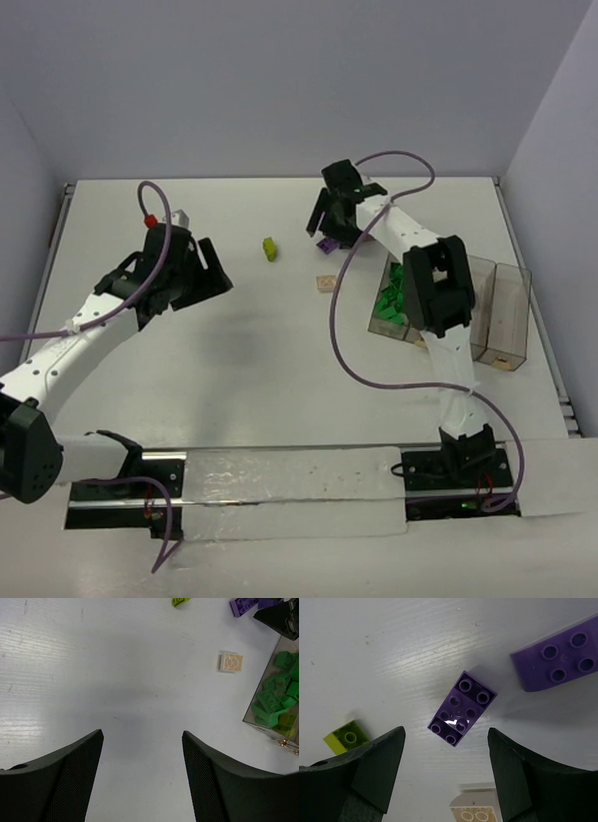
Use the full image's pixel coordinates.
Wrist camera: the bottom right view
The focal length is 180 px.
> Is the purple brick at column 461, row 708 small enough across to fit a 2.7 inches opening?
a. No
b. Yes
b
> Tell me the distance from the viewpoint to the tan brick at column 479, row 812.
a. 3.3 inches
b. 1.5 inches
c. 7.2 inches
c
